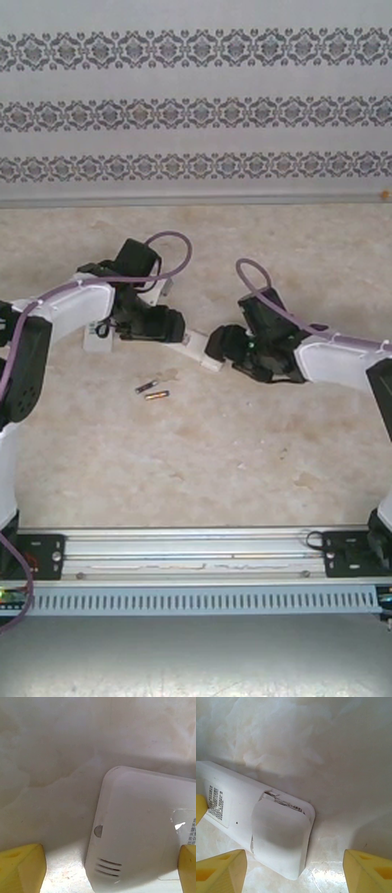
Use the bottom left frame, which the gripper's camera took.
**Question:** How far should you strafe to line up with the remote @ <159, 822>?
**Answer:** Right by 1.9 centimetres.

